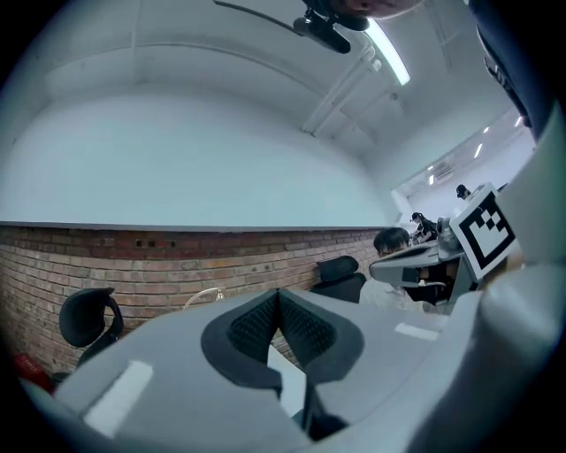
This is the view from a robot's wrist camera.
Question: Could you estimate how far point (179,272) is from the camera?
(a) 58 cm (b) 31 cm
Answer: (a)

Question: Find the depth of point (181,306).
(a) 36 cm (b) 52 cm (c) 25 cm (d) 75 cm
Answer: (b)

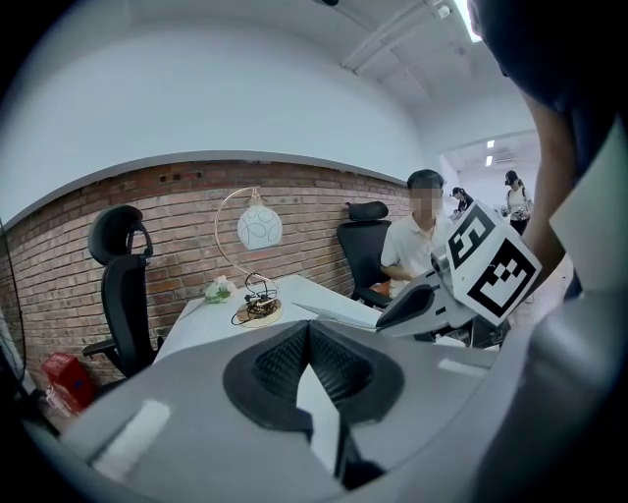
Question: Could you estimate how far point (240,299) is from the camera?
(a) 28 cm (b) 60 cm
Answer: (b)

Question: Find the depth of point (427,213).
(a) 64 cm (b) 92 cm
Answer: (a)

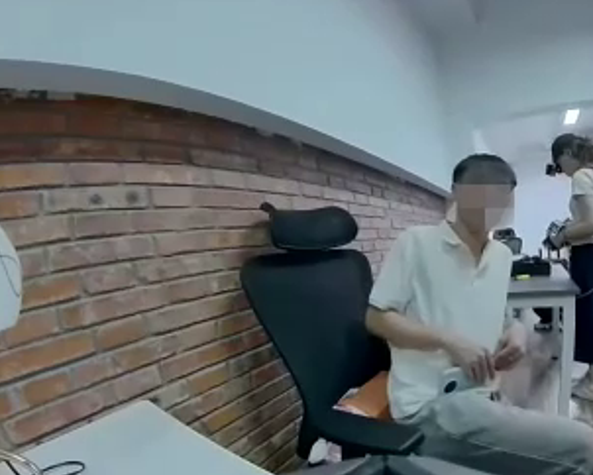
Question: Could you estimate how far point (317,167) is from the camera?
(a) 489 cm (b) 64 cm (c) 126 cm (d) 248 cm
Answer: (c)

Question: Find the depth of point (466,130).
(a) 38 cm (b) 255 cm (c) 71 cm (d) 135 cm
Answer: (b)

